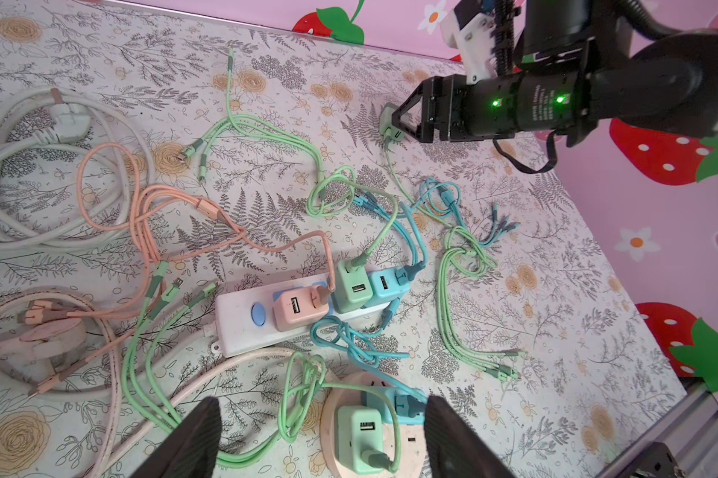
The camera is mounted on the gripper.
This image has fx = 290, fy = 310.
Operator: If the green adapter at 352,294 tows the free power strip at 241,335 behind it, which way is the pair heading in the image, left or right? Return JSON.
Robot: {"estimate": "right"}
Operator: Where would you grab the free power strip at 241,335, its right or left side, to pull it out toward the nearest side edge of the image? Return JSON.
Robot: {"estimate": "left"}
